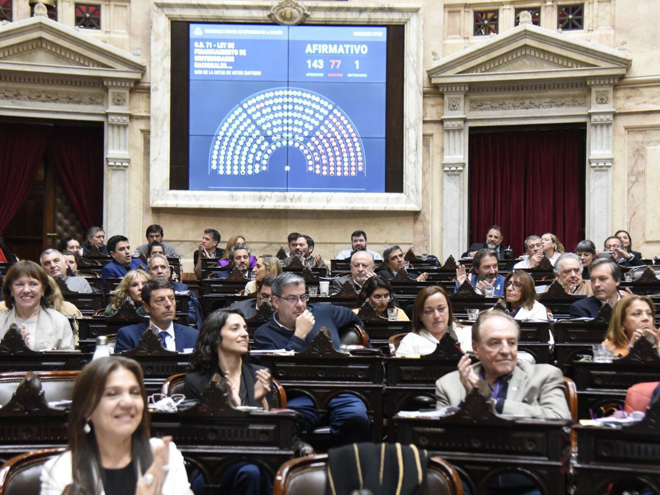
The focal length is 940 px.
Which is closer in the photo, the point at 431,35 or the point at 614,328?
the point at 614,328

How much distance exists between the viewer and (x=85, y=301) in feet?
24.9

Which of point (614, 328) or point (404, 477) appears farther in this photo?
point (614, 328)

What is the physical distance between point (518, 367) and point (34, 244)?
10.5 meters

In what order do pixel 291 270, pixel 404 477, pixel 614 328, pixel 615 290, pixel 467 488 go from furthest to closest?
pixel 291 270 > pixel 615 290 > pixel 614 328 > pixel 467 488 > pixel 404 477

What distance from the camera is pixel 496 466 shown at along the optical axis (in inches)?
130

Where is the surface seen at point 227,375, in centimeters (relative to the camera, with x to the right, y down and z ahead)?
(-46, 57, 423)

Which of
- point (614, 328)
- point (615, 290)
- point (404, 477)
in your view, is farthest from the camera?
point (615, 290)

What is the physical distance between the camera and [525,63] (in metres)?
12.0

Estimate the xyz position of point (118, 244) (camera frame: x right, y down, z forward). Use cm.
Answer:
(-216, -3, 963)

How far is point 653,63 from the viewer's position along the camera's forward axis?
37.9ft

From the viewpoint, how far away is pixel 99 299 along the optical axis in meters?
7.57

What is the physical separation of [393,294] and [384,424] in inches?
75.6

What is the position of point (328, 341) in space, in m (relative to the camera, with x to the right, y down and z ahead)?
(-0.01, 0.47, 4.72)

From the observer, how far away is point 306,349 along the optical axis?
15.7 feet

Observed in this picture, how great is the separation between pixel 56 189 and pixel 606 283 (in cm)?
909

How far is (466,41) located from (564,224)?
2767 mm

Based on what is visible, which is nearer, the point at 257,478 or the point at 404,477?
the point at 404,477

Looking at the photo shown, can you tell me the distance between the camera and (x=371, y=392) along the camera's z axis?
470cm

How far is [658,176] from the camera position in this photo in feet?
37.8

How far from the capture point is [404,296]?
8259mm

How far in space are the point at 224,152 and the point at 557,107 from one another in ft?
14.2

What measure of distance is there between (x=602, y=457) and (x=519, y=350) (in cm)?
214
